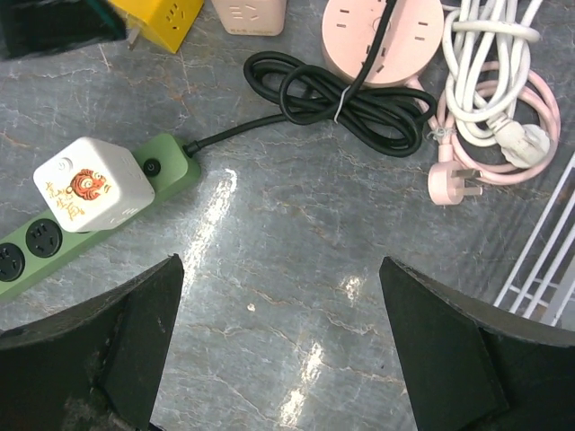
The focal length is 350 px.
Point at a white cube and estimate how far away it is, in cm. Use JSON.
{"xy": [92, 184], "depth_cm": 25.5}
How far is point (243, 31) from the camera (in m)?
0.326
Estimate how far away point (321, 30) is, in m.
0.327
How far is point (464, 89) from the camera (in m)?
0.278
